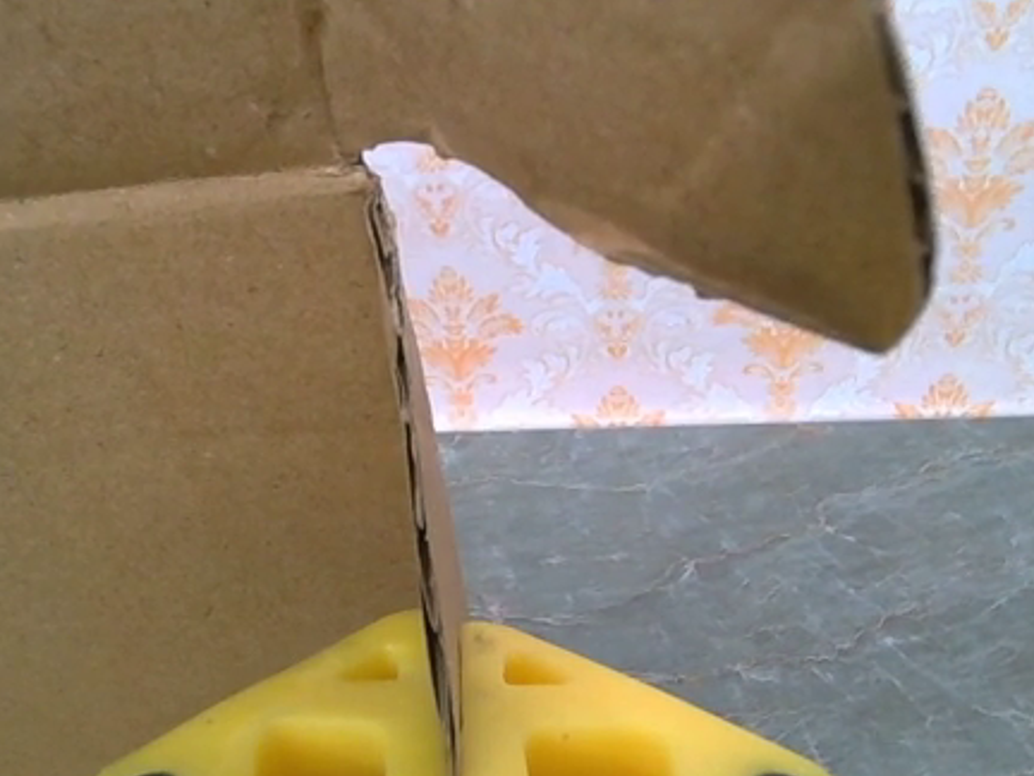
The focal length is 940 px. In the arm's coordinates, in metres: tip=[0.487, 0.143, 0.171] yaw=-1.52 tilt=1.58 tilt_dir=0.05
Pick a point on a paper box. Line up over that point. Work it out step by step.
Paper box: pixel (27, 475)
Where the gripper would land: below the picture
Offset right in the picture ≈ -0.044 m
Offset up in the picture ≈ 0.013 m
Picture right, in the arm's axes = (cos(yaw), sin(yaw)) = (cos(-1.52), sin(-1.52)) = (0.051, -0.999)
Picture up, in the arm's axes = (-sin(yaw), cos(yaw)) = (0.999, 0.051)
Move = offset right · picture right + offset up · picture up = -0.044 · (0.051, -0.999) + 0.013 · (0.999, 0.051) = (0.011, 0.045) m
Goal = tip + move = (0.487, 0.143) + (0.011, 0.045) = (0.498, 0.188) m
Length of the move = √(0.011² + 0.045²) = 0.046 m
Already lined up (within 0.02 m)? 0.046 ≥ 0.02, so no
